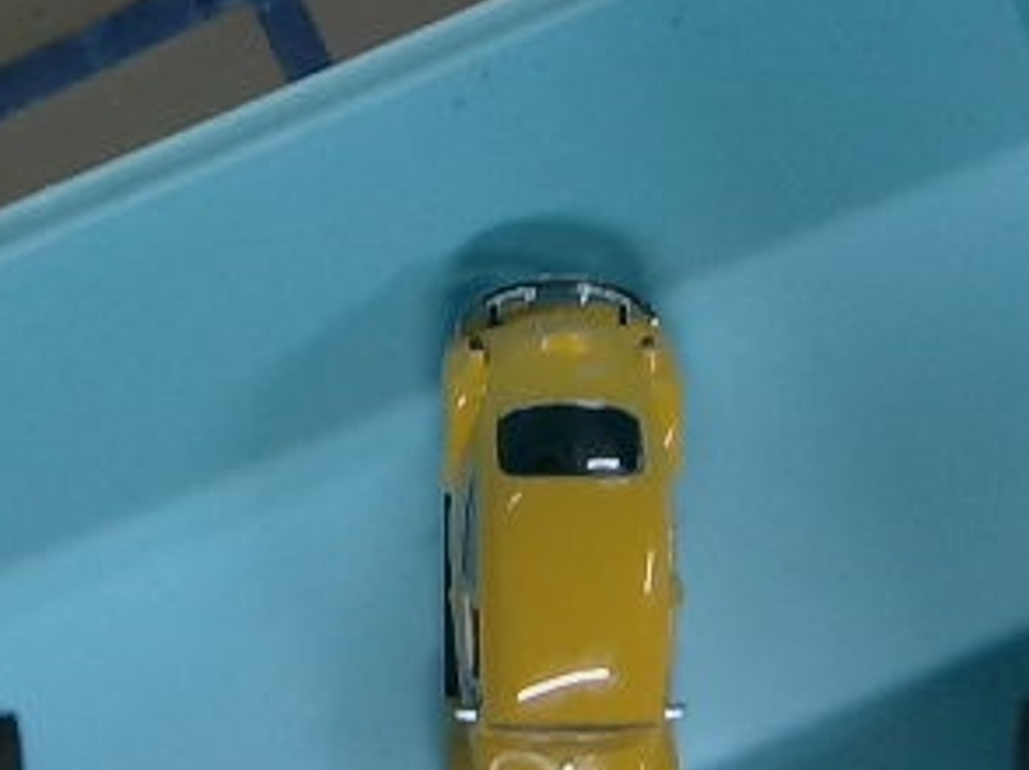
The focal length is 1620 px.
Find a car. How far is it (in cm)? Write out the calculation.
Pixel: (565, 449)
Edges: (446, 589), (680, 589)
Apparent size = 680 - 446 = 234 px
Actual size ~ 4.5 cm
Depth = focal length * actual size / apparent size = 1620 * 4.5 / 234 = 31.2 cm
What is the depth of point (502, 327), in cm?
32.2
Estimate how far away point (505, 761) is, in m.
0.307
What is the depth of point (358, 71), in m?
0.261
